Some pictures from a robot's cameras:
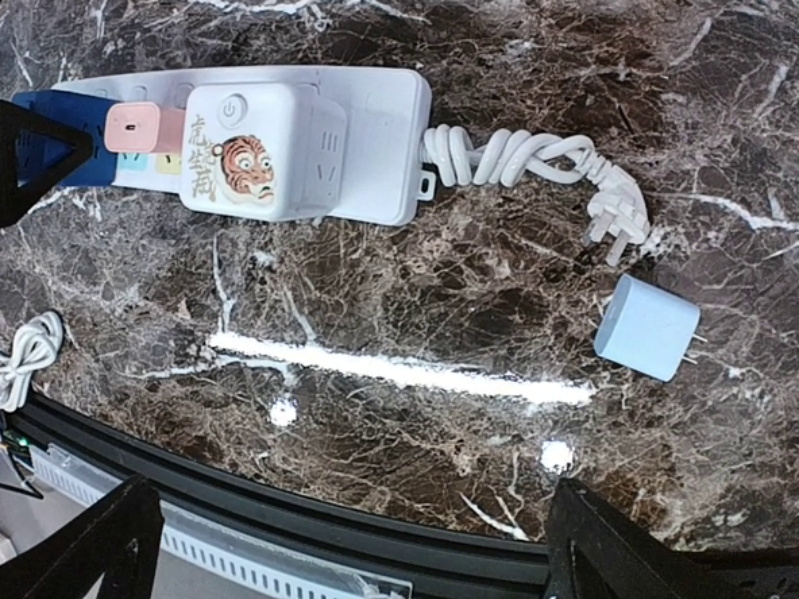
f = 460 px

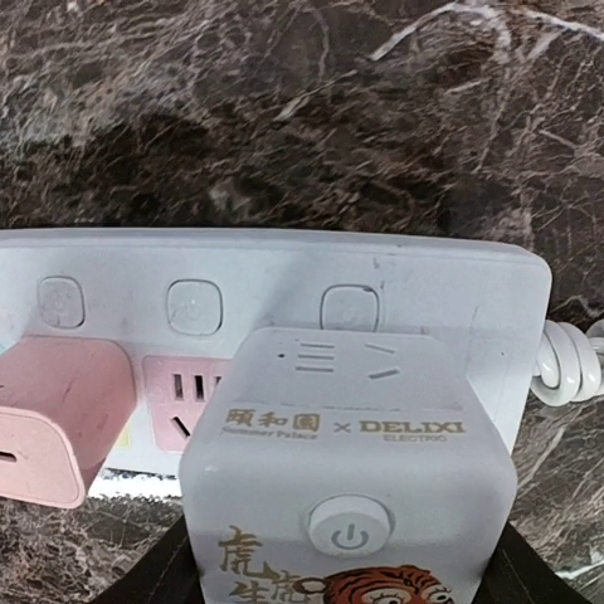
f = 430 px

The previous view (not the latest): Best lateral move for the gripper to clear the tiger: right.
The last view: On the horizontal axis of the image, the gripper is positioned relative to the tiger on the left.
